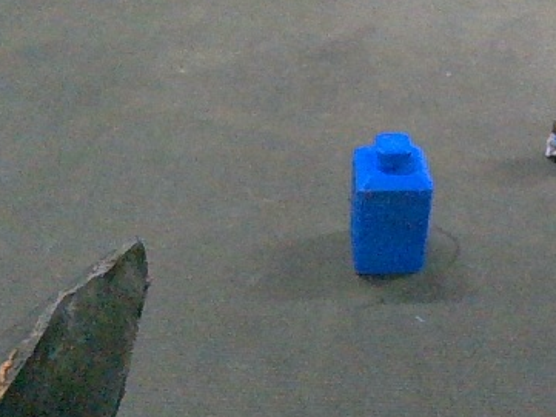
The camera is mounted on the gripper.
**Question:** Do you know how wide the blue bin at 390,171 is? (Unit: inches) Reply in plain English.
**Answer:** The blue bin at 390,171 has a width of 1.9 in.

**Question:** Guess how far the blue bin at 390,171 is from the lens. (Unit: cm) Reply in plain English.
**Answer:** In camera coordinates, the blue bin at 390,171 has a depth of 38.3 cm.

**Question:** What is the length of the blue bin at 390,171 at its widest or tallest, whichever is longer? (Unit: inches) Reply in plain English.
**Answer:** The longest measurement of the blue bin at 390,171 is around 3.6 in.

